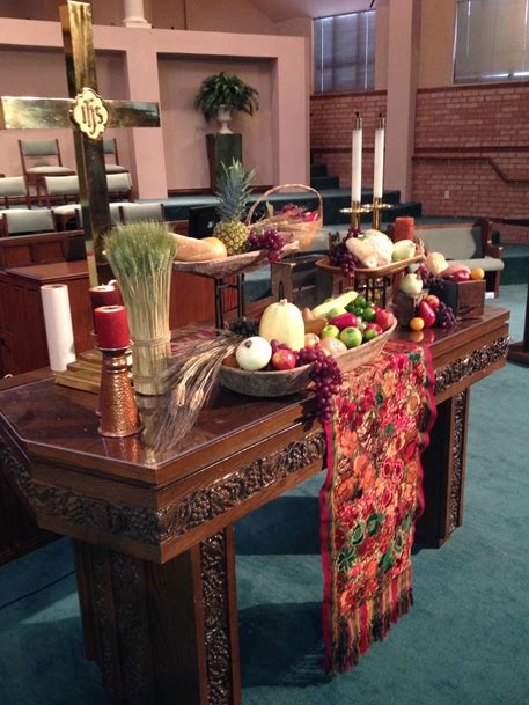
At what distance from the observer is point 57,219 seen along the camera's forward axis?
6.48 metres

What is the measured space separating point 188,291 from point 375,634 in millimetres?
2685

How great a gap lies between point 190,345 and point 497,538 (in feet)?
4.97

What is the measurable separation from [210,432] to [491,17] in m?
7.76

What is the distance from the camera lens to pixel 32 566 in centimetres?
224

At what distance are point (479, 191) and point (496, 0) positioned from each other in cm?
204

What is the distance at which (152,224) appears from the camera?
51.3 inches

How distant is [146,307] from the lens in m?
1.29

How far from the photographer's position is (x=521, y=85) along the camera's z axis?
7228 mm

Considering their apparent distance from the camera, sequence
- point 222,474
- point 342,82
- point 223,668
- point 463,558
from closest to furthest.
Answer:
point 222,474 < point 223,668 < point 463,558 < point 342,82

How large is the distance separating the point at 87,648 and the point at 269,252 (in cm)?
116

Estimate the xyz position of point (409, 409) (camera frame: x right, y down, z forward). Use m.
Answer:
(0.37, 0.14, 1.73)

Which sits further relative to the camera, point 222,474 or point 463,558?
point 463,558

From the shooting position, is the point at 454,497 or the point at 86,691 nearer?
the point at 86,691

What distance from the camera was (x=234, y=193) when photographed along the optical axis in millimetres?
1610

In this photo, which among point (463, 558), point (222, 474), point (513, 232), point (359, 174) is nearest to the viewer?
point (222, 474)

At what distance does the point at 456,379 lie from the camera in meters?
1.92

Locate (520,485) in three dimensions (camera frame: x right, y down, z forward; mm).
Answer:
(1034, 538, 2736)

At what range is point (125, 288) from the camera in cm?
128

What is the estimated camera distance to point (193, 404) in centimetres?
126

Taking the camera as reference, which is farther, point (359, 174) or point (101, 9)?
point (101, 9)

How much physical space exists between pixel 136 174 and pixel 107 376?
22.5 feet

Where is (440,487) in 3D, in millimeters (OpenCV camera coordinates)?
(587, 452, 2258)
